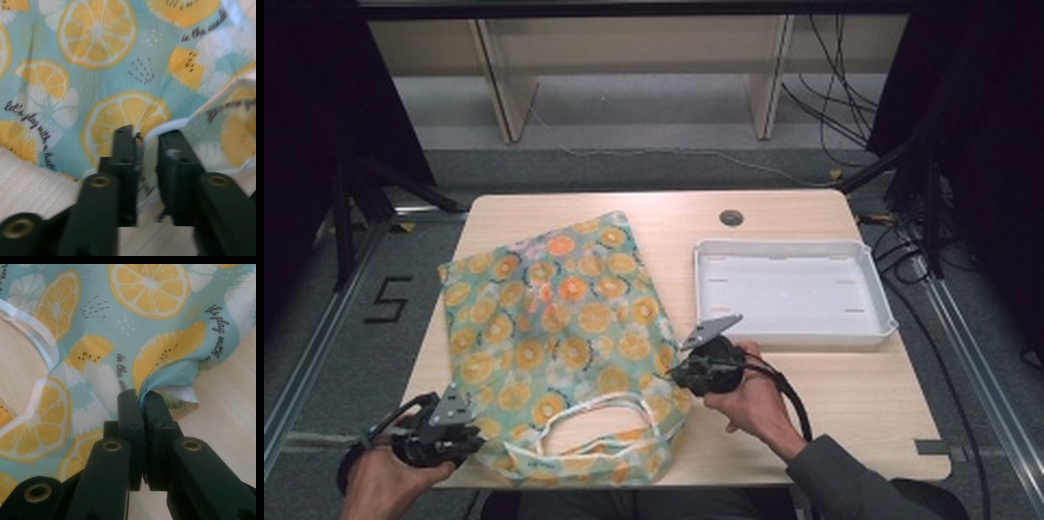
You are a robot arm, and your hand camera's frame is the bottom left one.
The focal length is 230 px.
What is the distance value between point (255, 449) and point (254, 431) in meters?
0.01

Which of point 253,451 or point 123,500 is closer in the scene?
point 123,500

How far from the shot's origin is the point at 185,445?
0.233 feet

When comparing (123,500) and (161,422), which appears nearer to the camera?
(123,500)

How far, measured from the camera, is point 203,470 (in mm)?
60

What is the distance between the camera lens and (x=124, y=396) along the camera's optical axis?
0.10 m

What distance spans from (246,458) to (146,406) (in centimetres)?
9.8

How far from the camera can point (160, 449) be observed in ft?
0.26

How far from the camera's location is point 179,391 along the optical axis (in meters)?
0.11

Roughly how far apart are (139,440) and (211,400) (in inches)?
4.11

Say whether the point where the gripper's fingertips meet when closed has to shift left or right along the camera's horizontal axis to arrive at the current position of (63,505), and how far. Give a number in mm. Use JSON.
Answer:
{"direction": "left", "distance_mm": 18}

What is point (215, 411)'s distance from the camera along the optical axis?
0.536 feet

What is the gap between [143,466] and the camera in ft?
0.27

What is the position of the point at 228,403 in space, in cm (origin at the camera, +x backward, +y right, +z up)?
(-16.5, 7.0, -0.8)

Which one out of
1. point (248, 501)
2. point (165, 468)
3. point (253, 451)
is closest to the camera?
point (248, 501)

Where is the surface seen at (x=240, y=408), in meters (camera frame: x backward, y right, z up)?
(-0.164, 0.077, -0.011)

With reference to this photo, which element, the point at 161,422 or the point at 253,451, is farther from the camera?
the point at 253,451

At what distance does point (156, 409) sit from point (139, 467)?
23 mm

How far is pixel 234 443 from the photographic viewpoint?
0.15 meters

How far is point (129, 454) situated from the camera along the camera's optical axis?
67mm

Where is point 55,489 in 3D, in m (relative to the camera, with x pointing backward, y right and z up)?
(-0.055, -0.017, -0.024)

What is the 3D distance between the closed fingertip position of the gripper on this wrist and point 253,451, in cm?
9.4

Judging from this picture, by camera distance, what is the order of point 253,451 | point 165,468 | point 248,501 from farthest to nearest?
1. point 253,451
2. point 165,468
3. point 248,501

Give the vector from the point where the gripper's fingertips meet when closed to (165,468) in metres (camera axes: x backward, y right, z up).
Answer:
(0.034, 0.010, -0.019)

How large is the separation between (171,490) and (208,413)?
10.1cm

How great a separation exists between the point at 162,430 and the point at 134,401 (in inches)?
0.87

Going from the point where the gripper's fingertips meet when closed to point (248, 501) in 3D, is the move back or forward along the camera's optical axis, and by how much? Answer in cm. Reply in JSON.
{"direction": "back", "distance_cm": 6.3}
